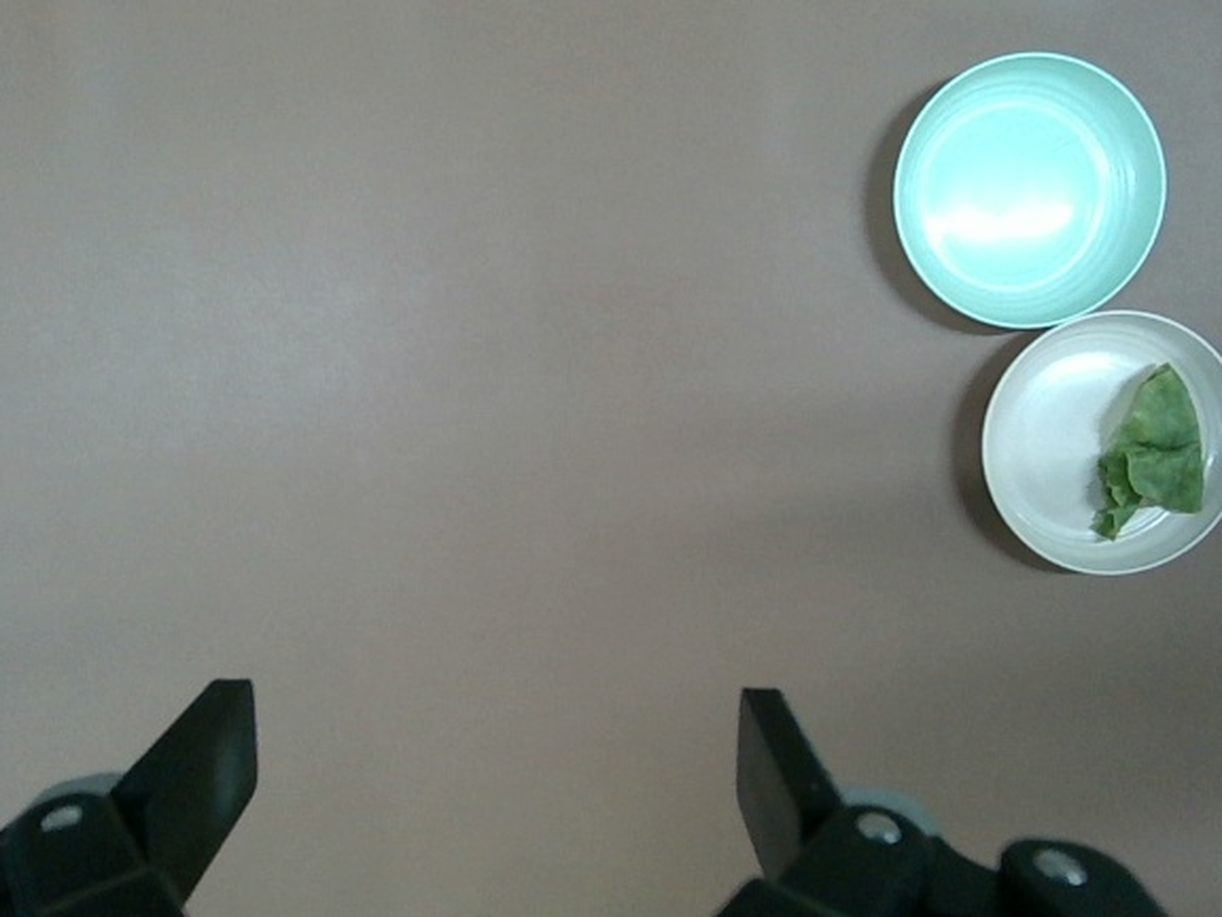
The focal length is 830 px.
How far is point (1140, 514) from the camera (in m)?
0.626
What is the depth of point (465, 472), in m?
0.637
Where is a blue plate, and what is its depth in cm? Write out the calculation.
Pixel: (1032, 168)
Edge pixels: (899, 233), (1159, 146)
Size in pixels = √((1159 - 899)² + (233 - 146)²) = 274 px
True size ≈ 19.8 cm
Depth = focal length × true size / size in pixels = 830 × 19.8 / 274 = 60.0 cm
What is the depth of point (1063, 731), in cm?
64.5
